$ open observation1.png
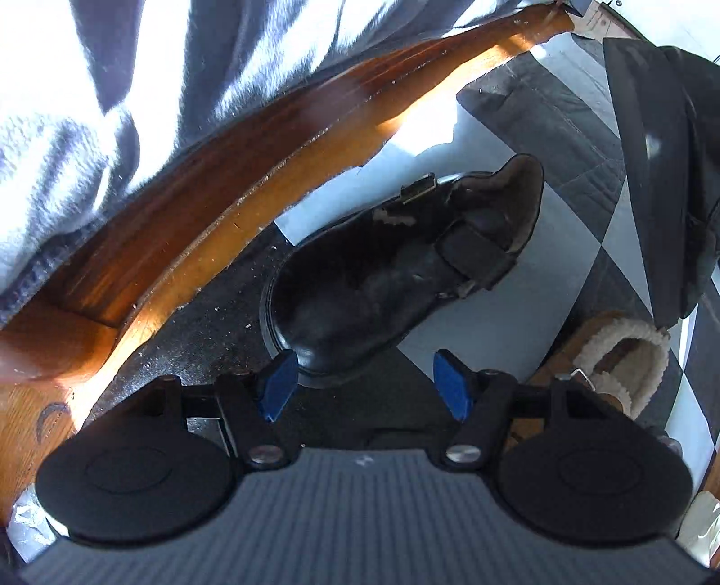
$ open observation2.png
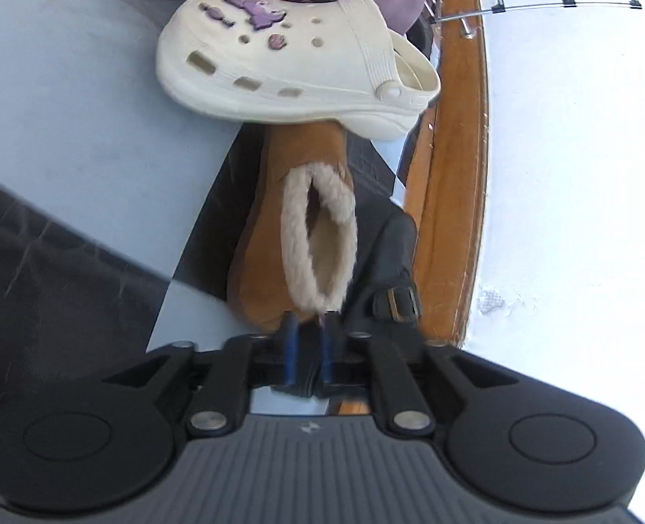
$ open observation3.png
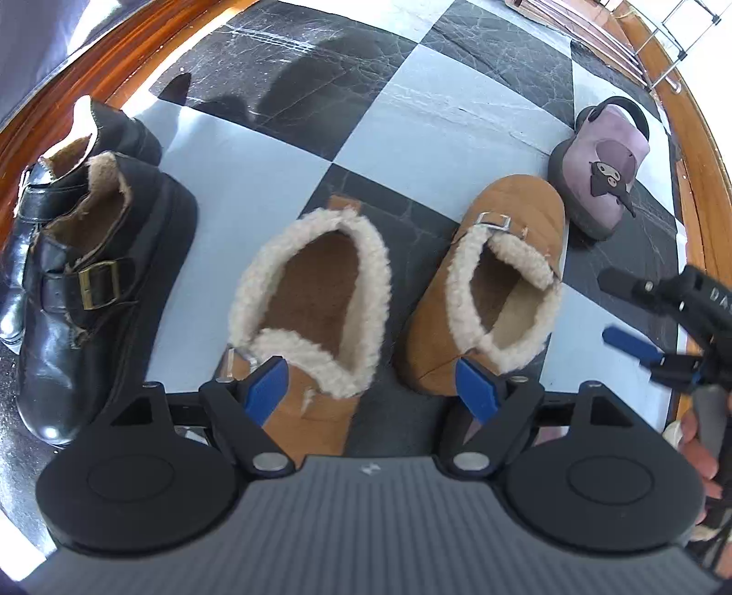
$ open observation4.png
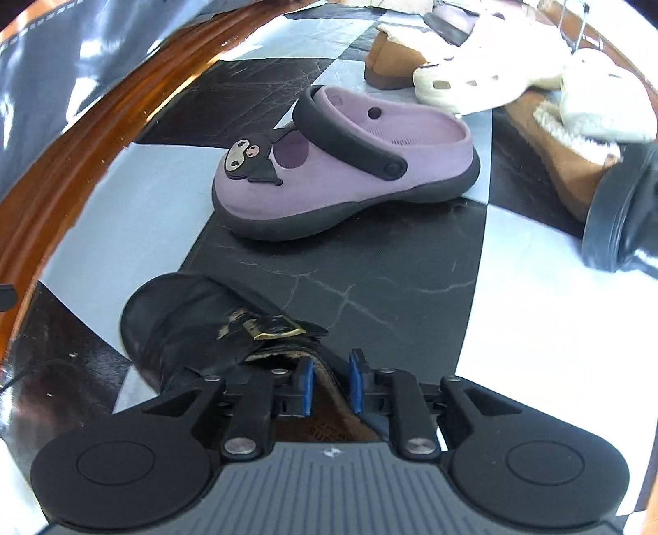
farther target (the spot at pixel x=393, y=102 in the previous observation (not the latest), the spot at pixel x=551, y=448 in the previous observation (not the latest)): spot at pixel x=393, y=102 in the previous observation (not the latest)
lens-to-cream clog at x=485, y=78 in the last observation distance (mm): 267
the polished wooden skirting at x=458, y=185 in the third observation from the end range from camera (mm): 587
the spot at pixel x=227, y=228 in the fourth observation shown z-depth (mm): 296
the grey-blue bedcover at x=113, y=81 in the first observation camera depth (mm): 60
